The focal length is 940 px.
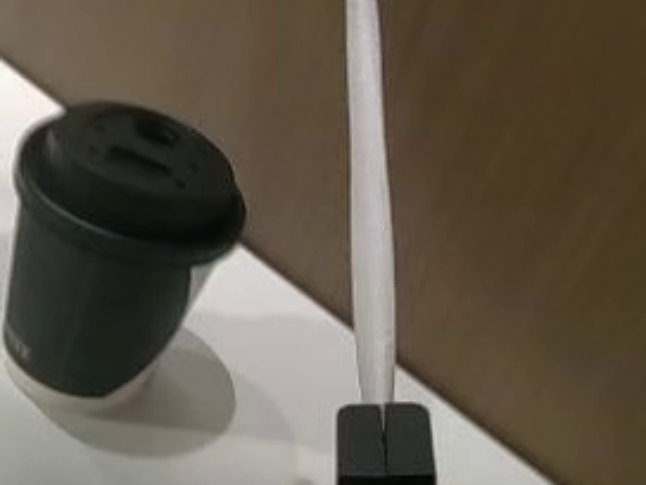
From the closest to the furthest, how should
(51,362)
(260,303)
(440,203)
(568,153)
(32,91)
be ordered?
(51,362) < (568,153) < (440,203) < (260,303) < (32,91)

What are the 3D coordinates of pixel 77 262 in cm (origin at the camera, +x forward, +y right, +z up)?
(32.7, -8.6, -0.7)

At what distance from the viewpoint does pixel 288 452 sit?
0.406 metres

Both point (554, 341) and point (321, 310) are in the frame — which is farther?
point (321, 310)

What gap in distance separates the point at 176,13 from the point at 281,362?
208 millimetres

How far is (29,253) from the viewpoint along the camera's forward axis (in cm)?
33.8

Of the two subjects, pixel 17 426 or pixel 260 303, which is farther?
pixel 260 303

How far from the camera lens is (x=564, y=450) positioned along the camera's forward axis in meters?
0.454

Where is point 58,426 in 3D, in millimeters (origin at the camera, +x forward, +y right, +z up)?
(369, -104, -72)

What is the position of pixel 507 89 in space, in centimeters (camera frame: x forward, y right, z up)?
(42.6, 8.4, 7.0)

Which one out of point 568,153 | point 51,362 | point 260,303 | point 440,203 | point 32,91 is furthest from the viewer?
point 32,91

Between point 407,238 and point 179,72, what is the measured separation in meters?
0.167

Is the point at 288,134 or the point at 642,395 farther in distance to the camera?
the point at 288,134

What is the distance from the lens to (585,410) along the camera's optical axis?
17.41 inches

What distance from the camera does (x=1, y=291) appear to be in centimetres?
42.1

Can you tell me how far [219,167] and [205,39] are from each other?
0.176 metres

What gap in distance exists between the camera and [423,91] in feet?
1.475

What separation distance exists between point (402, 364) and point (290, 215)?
101 mm

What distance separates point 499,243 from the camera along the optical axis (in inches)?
17.57

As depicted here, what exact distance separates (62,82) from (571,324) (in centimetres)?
34.7

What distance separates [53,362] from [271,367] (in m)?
0.121

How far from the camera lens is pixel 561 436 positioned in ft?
1.486

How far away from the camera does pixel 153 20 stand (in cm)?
53.4
